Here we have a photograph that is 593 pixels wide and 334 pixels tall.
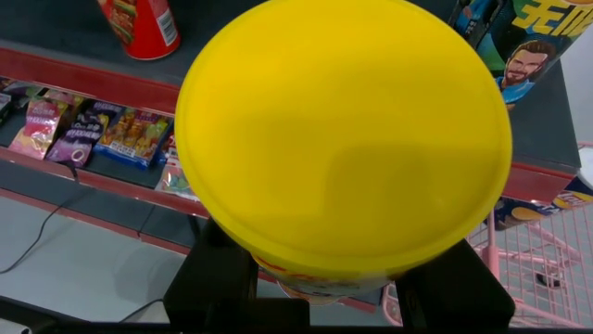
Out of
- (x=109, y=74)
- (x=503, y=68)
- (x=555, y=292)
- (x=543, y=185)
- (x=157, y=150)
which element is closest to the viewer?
(x=503, y=68)

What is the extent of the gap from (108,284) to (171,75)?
1.098m

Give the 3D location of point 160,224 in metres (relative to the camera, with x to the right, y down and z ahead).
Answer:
(-0.489, 0.202, 1.136)

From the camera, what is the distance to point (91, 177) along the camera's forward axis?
0.791 metres

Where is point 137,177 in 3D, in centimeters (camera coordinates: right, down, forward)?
(-38.8, 1.8, 76.6)

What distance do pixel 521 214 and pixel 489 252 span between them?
0.449ft

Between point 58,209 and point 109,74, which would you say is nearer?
point 109,74

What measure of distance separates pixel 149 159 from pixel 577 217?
1.523 m

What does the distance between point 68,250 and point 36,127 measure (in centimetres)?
60.2

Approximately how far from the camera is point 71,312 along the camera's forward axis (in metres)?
1.118

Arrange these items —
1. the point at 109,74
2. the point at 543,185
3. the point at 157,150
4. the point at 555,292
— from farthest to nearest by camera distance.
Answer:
the point at 555,292
the point at 157,150
the point at 109,74
the point at 543,185

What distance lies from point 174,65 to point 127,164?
511mm

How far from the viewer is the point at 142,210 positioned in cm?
116.2

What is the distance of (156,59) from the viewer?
1.223 feet

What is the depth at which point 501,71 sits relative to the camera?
23.3 centimetres

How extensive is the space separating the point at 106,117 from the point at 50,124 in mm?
141

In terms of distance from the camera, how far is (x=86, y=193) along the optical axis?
119.7 cm

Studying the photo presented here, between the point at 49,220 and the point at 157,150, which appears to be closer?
the point at 157,150

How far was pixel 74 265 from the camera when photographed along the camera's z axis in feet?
3.872

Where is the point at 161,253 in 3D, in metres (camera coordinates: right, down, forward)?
(-0.502, 0.318, 1.175)

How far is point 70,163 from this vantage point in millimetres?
784

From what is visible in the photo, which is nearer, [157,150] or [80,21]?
[80,21]

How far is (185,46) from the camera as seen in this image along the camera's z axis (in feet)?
1.255
